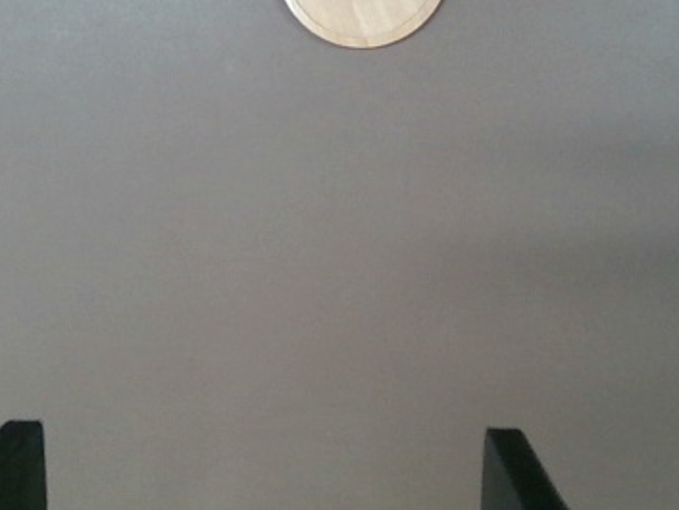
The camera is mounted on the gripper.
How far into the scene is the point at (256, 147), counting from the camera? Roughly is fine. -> 61cm
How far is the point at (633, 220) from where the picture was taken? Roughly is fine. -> 62cm
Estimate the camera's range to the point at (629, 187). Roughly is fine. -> 61cm
